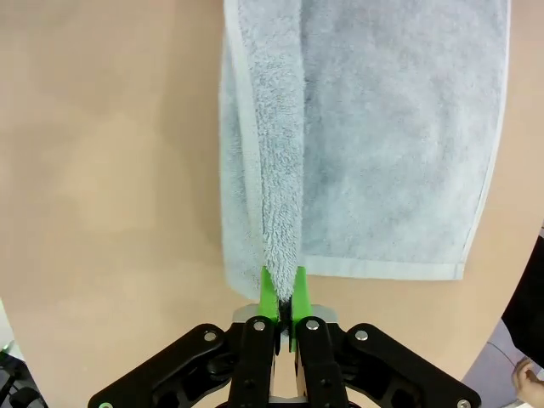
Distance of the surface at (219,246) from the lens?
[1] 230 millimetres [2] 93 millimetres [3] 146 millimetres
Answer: [1] 230 millimetres
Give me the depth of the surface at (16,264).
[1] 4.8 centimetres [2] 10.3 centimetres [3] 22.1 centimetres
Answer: [3] 22.1 centimetres
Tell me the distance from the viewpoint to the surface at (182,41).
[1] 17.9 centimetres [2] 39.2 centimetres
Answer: [1] 17.9 centimetres
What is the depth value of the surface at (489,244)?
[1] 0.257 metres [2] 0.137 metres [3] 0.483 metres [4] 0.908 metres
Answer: [1] 0.257 metres
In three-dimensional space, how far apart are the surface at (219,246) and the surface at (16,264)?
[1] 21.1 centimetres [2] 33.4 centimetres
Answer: [1] 21.1 centimetres
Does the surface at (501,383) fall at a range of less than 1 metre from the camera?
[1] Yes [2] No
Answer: [2] No
